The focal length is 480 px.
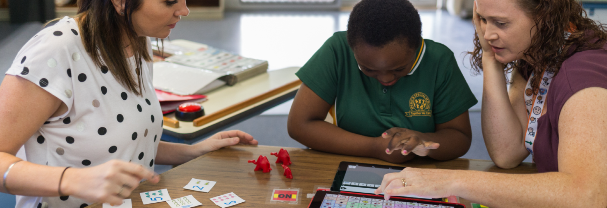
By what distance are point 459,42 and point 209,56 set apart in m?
3.72

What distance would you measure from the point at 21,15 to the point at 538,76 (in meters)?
5.87

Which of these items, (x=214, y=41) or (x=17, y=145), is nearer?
(x=17, y=145)

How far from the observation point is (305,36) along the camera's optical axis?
225 inches

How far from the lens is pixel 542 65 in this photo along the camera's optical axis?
1188 mm

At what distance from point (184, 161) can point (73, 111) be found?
1.37ft

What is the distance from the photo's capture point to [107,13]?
1209mm

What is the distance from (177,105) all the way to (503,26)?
1.24 metres

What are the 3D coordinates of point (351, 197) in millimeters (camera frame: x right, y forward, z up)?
(113, 1124, -220)

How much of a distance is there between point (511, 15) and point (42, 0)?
5.72 m

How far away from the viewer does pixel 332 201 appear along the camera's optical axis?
1111 mm

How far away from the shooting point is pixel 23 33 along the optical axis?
17.3ft

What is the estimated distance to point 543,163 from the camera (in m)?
1.20

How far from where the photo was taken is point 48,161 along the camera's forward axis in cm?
120

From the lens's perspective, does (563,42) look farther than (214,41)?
No

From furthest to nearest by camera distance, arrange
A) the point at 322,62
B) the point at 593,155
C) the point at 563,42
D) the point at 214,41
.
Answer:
the point at 214,41
the point at 322,62
the point at 563,42
the point at 593,155

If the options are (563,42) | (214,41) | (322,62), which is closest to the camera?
(563,42)

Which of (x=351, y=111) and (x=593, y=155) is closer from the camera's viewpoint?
(x=593, y=155)

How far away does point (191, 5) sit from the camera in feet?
21.9

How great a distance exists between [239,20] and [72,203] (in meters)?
5.46

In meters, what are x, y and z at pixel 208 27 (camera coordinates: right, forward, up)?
(-1.19, 6.06, 0.96)

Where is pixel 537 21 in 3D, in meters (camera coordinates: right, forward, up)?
(0.55, 1.13, 0.19)

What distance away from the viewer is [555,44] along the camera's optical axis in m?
1.12
